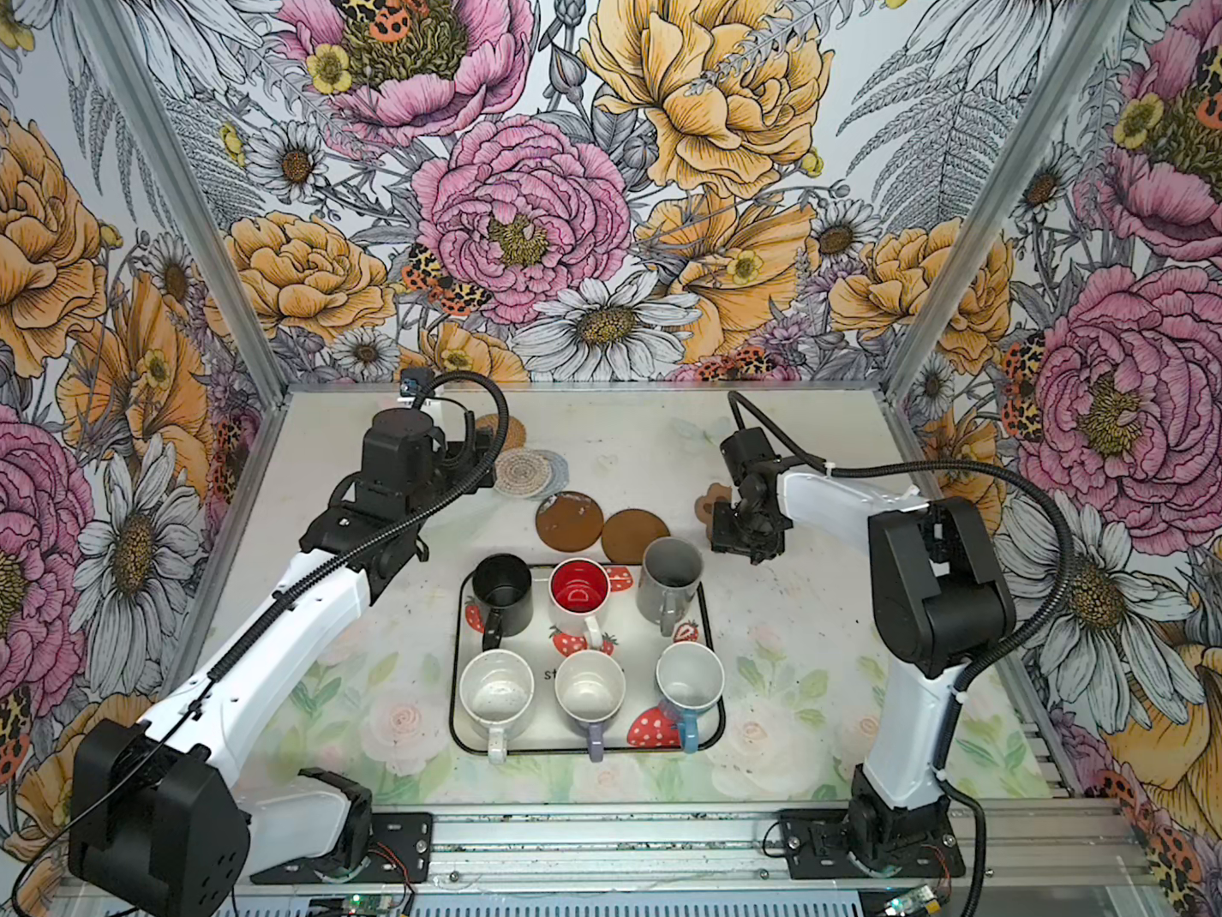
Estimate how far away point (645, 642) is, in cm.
93.7
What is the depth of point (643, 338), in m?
1.209
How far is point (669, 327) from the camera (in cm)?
119.2
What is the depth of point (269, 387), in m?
1.255
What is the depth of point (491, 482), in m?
0.748
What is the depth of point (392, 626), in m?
0.937
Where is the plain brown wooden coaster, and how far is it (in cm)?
(626, 534), 103.2 cm
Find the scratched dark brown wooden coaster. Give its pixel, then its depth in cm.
(570, 521), 104.1 cm
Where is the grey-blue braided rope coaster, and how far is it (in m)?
(560, 464), 1.122 m
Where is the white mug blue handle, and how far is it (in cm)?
(684, 668), 87.3 cm
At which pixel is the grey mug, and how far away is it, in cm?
(671, 568), 88.7 cm
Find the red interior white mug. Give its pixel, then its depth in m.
(578, 589), 0.952 m
